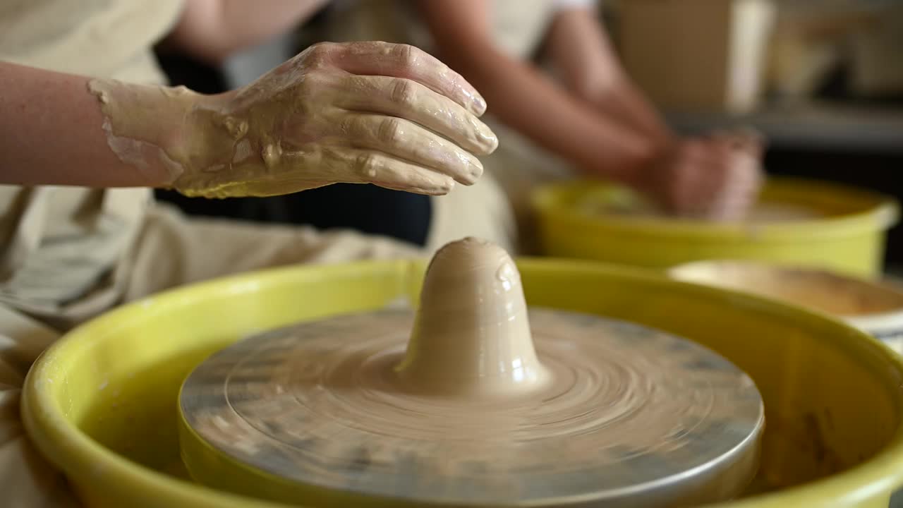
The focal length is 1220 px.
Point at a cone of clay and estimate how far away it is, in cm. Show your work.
Position in the image: (473, 327)
Edges: (470, 238), (473, 395)
Span in the image = sqrt((473 - 470)^2 + (395 - 238)^2) = 157 px
Real span ≈ 8.0 cm
Distance from the camera = focal length * real span / span in the image = 1220 * 8.0 / 157 = 62.2 cm
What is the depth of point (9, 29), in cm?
67.8
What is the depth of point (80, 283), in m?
0.75
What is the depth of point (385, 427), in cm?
57.8
